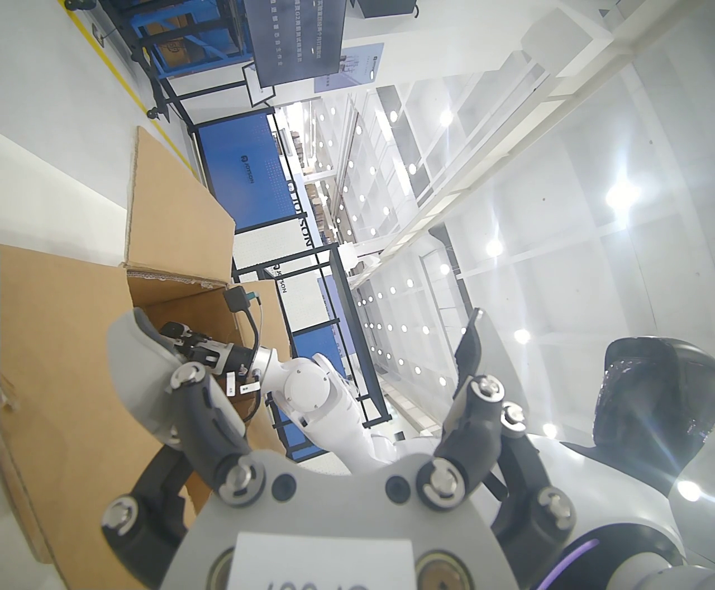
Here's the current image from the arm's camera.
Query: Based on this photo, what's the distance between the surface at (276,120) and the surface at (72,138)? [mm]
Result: 2719 millimeters.
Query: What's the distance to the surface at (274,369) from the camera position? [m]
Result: 0.417 meters.
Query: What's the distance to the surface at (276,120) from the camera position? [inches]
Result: 134.7 inches.
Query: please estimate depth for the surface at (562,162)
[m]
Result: 3.859 meters.
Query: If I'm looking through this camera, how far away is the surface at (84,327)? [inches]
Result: 5.9 inches.
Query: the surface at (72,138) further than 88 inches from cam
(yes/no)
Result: No.
